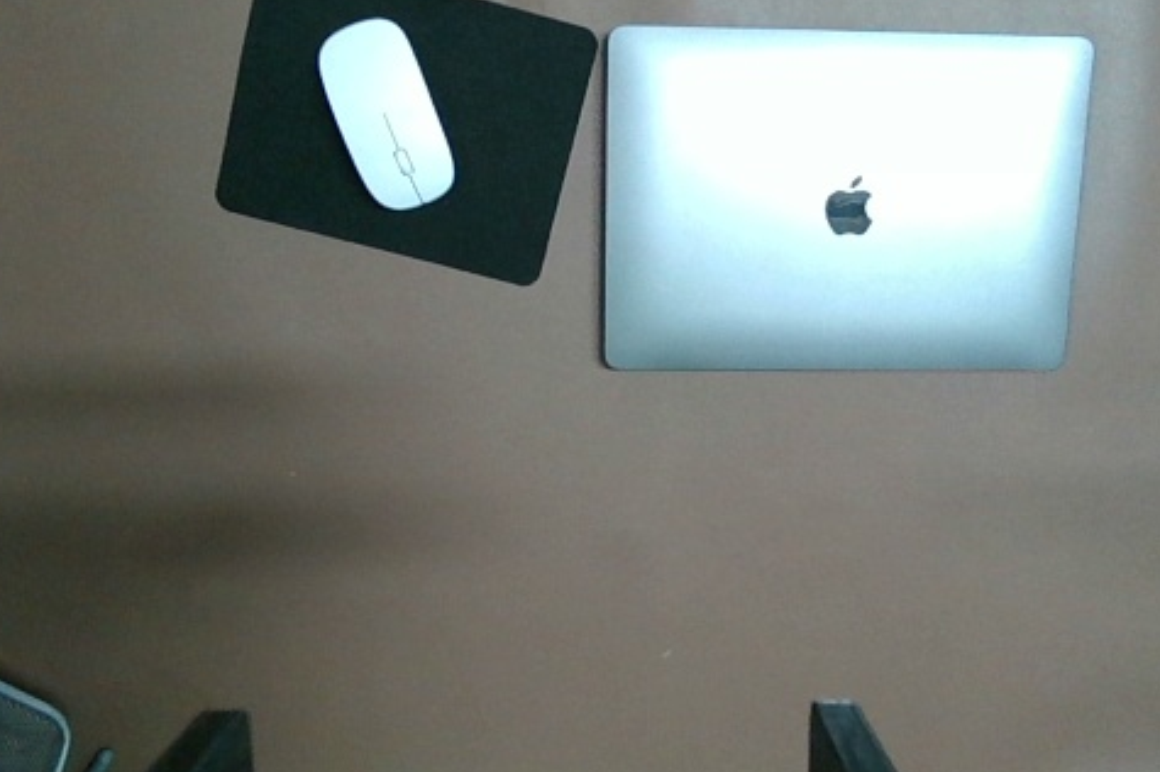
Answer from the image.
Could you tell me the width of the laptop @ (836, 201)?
20.9 centimeters
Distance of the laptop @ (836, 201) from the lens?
59.5 centimeters
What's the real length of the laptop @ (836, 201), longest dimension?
30.2 centimeters
